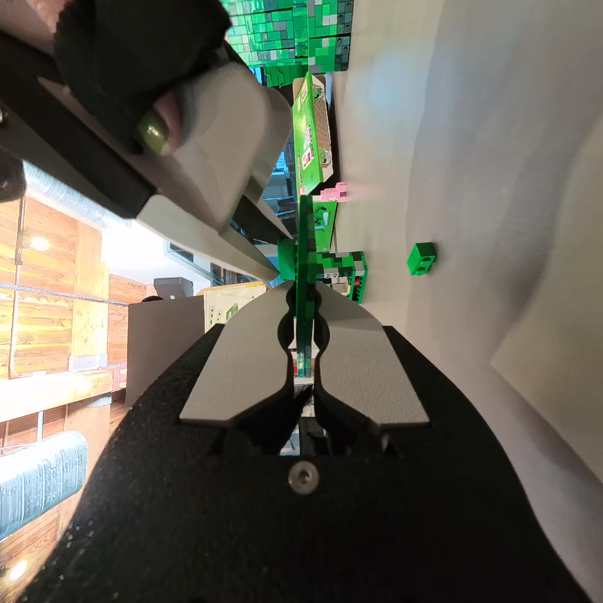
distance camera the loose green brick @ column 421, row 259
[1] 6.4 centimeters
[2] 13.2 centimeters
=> [2]
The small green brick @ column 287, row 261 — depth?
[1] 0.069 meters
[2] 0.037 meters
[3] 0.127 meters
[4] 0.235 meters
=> [3]
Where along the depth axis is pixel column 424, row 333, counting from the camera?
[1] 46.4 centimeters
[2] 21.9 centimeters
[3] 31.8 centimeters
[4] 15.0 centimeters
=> [4]
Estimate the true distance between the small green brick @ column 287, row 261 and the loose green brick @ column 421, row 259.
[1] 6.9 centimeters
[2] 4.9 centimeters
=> [1]
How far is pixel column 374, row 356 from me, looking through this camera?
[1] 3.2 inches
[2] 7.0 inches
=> [1]
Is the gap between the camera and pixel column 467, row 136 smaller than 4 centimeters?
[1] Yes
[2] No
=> [2]
